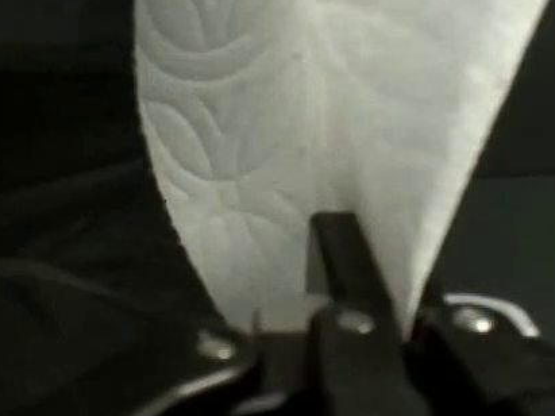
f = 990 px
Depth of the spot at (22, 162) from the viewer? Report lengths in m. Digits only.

0.493

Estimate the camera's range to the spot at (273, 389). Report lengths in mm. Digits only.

123

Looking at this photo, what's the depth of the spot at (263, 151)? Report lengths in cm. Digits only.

16.9

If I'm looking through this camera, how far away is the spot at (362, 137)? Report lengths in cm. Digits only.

16.4

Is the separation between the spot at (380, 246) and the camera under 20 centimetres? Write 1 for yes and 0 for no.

1

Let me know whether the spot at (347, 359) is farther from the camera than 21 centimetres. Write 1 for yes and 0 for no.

0

